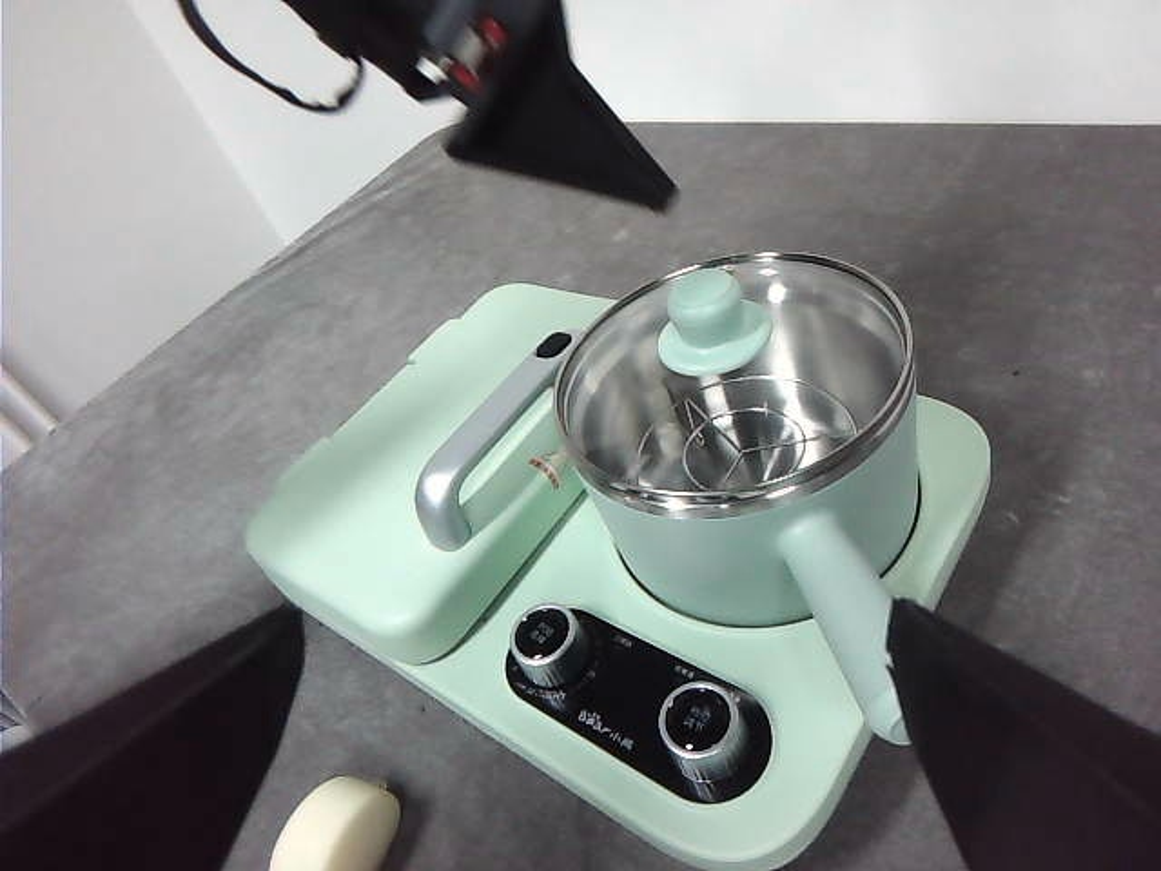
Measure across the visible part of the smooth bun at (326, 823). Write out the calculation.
True size ≈ 5.8 cm
Opposite edges: (285, 823), (398, 823)
Size in pixels = 398 - 285 = 113 px
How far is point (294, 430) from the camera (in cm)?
68.5
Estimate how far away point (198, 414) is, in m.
0.75
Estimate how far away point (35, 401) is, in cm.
135.6
